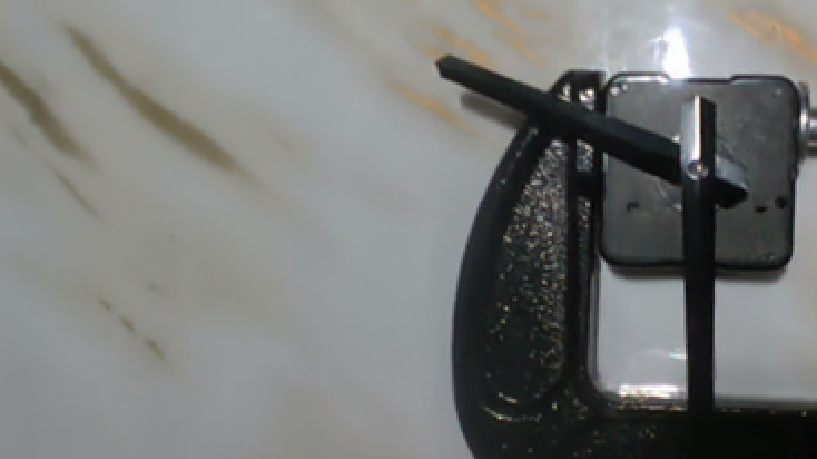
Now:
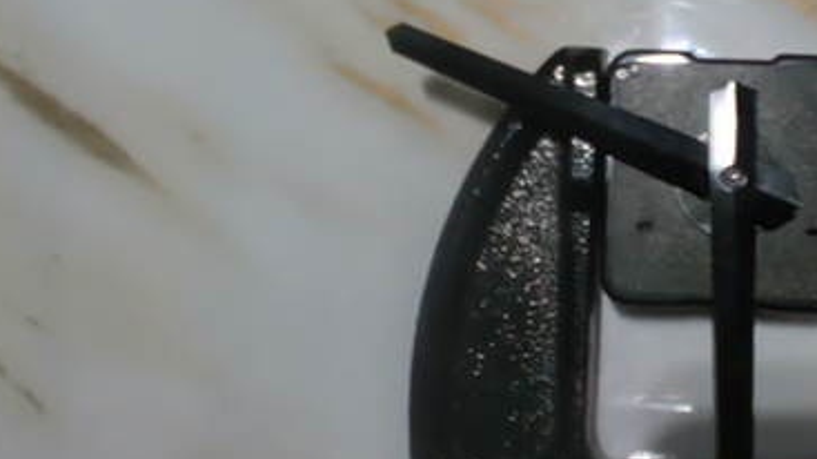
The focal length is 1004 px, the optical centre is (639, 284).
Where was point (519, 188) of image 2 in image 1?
[536, 178]
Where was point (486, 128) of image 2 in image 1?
[510, 132]
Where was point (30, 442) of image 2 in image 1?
[155, 381]
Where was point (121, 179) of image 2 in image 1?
[225, 175]
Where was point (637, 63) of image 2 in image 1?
[627, 82]
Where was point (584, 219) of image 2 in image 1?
[586, 202]
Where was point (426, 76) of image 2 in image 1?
[463, 93]
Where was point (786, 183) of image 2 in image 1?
[739, 173]
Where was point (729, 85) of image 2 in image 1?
[695, 99]
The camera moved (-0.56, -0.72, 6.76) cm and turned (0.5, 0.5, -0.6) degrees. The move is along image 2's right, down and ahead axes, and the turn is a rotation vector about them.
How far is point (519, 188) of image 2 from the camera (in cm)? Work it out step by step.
Match in image 1: (536, 178)
Lens distortion: small
Corrected for the turn = (536, 178) rotated by (-0.5, -0.5, 0.6) degrees = (528, 186)
Disparity in x = 528 - 519 = 9 px, too small to triangulate
Depth by eye ≈ 22.6 cm
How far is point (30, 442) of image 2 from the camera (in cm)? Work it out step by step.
Match in image 1: (155, 381)
Lens distortion: small
Corrected for the turn = (155, 381) rotated by (-0.5, -0.5, 0.6) degrees = (143, 385)
Disparity in x = 143 - 30 = 113 px
Pixels from centre = 143 - 639 = -496 px
Depth = (focal length × move right - pixels from centre × move ahead) / disparity = (1004 × (-0.56) - (-496) × 6.76) / 113 = (-562.24 - (-3352.96)) / 113 = 2790.72 / 113 = 24.7 cm
